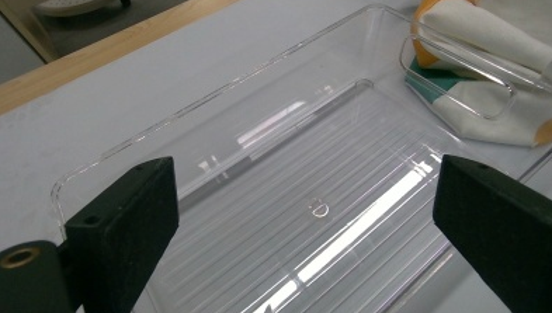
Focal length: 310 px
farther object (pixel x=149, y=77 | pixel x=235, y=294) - Pixel x=149, y=77
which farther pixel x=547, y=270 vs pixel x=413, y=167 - Pixel x=413, y=167
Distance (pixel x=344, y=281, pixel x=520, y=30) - 216 mm
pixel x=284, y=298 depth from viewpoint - 193 mm
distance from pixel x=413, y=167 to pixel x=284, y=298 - 137 mm
